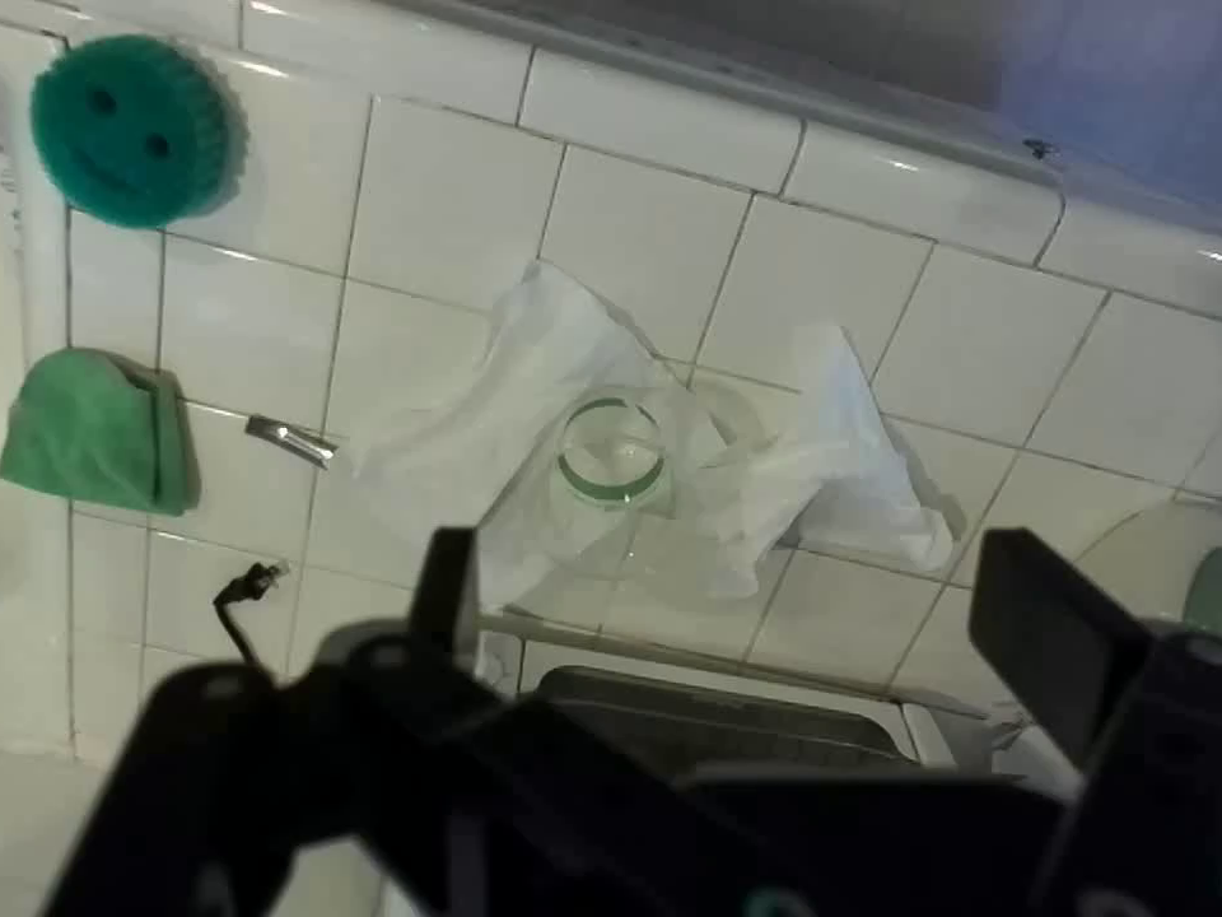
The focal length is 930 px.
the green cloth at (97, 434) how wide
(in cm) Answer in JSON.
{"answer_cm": 12.1}
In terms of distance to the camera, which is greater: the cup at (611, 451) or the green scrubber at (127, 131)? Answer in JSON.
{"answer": "cup"}
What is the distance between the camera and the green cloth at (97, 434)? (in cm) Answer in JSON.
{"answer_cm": 60.8}
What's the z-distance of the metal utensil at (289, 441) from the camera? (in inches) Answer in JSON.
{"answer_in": 24.7}
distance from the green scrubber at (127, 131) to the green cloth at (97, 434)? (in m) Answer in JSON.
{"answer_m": 0.204}
